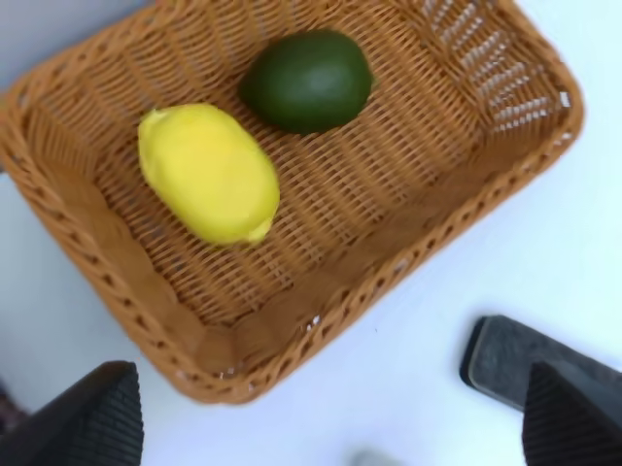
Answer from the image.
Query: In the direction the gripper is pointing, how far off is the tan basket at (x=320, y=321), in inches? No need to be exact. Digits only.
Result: 6
